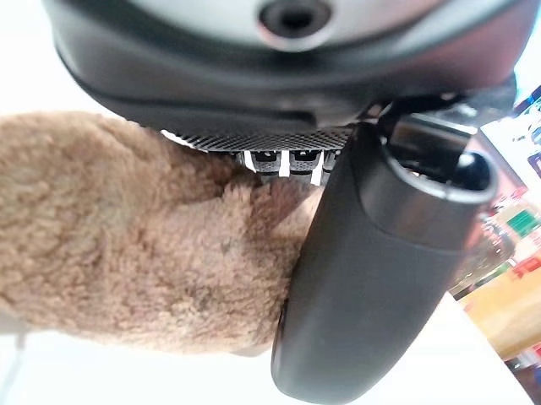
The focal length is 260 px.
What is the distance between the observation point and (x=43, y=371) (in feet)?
0.355

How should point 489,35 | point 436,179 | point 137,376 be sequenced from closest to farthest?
1. point 489,35
2. point 436,179
3. point 137,376

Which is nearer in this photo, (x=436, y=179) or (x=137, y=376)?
(x=436, y=179)

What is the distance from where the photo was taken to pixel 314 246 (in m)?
0.076

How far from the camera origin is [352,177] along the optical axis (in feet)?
0.214

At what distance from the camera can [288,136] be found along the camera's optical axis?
0.073 metres

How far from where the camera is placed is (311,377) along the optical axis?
0.310ft

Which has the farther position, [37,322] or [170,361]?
[170,361]

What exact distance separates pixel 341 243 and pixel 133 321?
0.228 feet

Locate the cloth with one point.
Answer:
(127, 261)

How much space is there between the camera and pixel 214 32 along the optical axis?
44mm

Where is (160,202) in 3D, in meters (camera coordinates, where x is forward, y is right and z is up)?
(0.082, -0.039, 0.003)

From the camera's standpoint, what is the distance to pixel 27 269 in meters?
0.073

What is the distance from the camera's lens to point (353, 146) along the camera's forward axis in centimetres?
6.7

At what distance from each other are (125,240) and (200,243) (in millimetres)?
22

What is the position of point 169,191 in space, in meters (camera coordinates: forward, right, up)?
(0.082, -0.036, 0.007)

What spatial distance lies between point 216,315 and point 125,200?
0.046m
